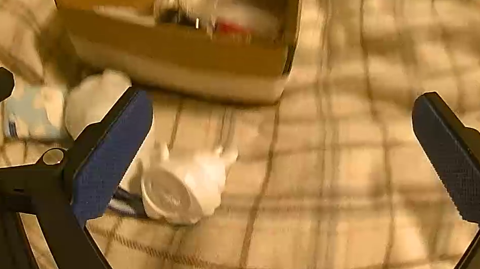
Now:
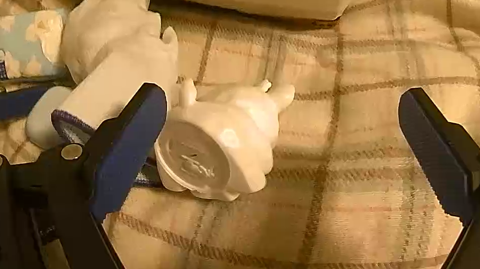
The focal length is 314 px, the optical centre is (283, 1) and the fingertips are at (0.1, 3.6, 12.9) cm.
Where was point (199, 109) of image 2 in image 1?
[171, 162]
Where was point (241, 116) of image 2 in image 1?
[199, 169]
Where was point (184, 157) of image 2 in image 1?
[160, 193]
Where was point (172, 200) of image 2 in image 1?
[153, 225]
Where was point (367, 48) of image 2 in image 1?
[296, 123]
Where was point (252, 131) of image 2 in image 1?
[206, 179]
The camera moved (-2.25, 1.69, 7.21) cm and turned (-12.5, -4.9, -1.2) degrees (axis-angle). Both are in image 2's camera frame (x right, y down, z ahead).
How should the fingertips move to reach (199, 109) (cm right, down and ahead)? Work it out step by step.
Same point in image 1: (171, 162)
Lens distortion: too large to triangulate
Estimated depth ≈ 11.2 cm
Right of the camera ≈ -3.2 cm
Down from the camera ≈ 4.1 cm
Offset = (right, down, depth) - fingertips = (-3.2, 4.1, 11.2) - (0.1, 3.6, 12.9) = (-3.3, 0.5, -1.7) cm
Between the fingers? maybe
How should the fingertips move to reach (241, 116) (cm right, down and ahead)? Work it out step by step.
Same point in image 1: (199, 169)
Lens distortion: too large to triangulate
Estimated depth ≈ 11.6 cm
Right of the camera ≈ -1.6 cm
Down from the camera ≈ 4.5 cm
Offset = (right, down, depth) - fingertips = (-1.6, 4.5, 11.6) - (0.1, 3.6, 12.9) = (-1.7, 0.9, -1.3) cm
Between the fingers? yes
